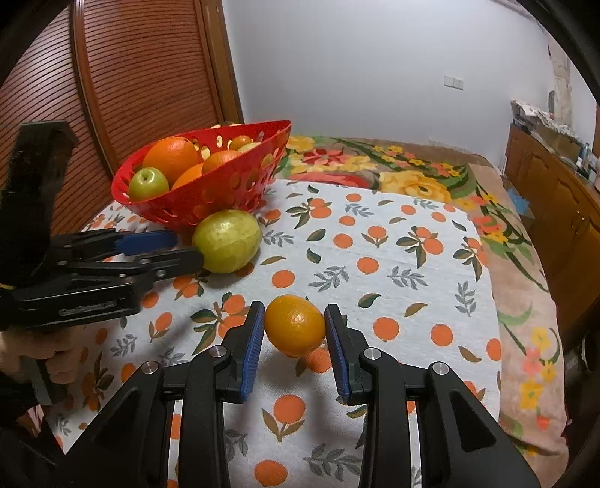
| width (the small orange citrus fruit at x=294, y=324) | 3.5cm |
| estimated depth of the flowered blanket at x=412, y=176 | 87.6cm |
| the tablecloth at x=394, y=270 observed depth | 20.3cm |
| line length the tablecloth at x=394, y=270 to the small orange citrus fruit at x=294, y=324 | 13.3cm |
